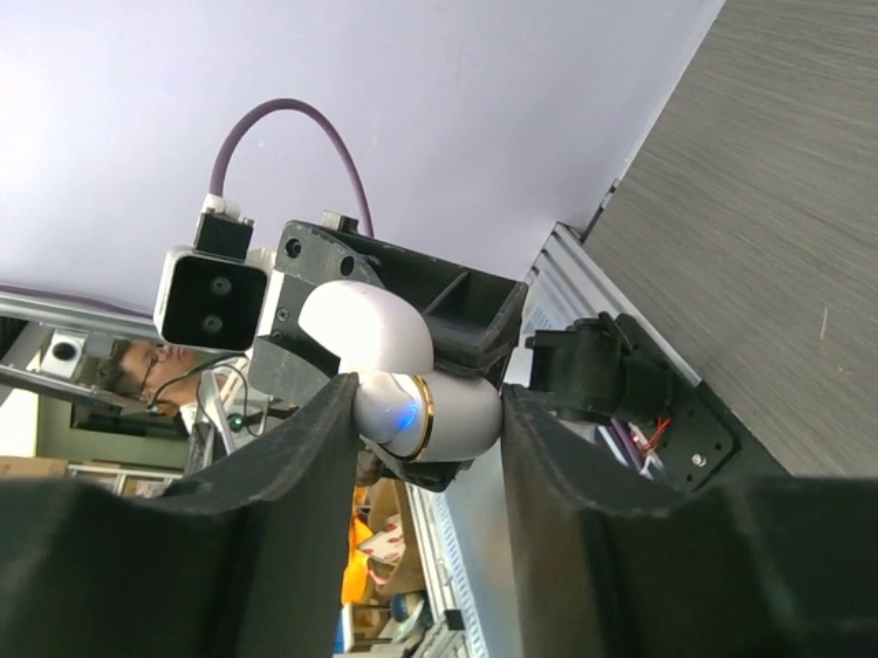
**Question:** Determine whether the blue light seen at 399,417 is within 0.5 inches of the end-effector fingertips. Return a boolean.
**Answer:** False

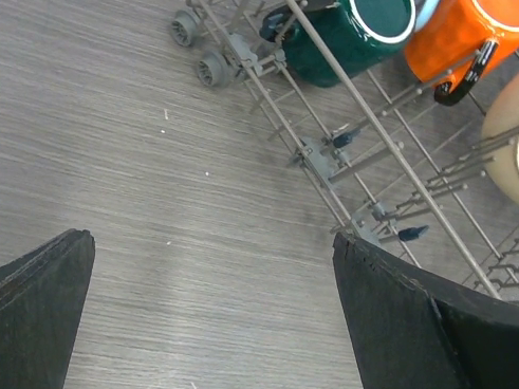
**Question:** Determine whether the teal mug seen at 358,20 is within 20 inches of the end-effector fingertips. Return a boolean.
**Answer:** True

